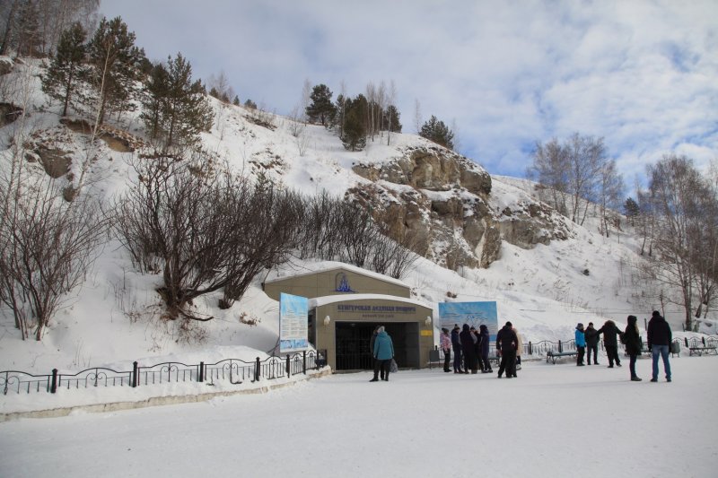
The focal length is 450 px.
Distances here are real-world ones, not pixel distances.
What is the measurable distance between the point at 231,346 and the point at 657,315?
1181cm

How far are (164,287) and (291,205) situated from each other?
13409 millimetres

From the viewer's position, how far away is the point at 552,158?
68.5 meters

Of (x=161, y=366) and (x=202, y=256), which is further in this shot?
(x=202, y=256)

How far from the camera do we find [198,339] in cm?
1755

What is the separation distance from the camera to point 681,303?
4181 centimetres

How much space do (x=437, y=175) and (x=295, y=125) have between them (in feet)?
73.6

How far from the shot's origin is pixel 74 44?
34.6 m

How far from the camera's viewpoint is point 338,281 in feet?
78.8

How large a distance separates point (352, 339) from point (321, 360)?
594 cm

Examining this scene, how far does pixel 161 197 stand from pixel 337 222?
15858mm

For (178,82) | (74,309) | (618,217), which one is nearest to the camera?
(74,309)

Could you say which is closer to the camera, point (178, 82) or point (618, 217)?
point (178, 82)

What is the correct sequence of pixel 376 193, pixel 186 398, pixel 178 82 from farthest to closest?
1. pixel 376 193
2. pixel 178 82
3. pixel 186 398

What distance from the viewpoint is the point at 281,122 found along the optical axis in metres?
65.5

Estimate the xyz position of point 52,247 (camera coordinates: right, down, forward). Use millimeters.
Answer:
(-9329, 246, 13812)

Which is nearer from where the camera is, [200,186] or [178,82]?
[200,186]

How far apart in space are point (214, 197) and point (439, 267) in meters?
23.7

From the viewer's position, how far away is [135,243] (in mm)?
19391

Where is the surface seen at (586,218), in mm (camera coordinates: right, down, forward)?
(36035, -3269, 71875)

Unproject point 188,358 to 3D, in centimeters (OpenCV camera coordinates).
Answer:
(-442, 310, 1178)

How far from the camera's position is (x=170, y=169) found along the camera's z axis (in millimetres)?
30344

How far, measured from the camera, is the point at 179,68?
37.9 metres
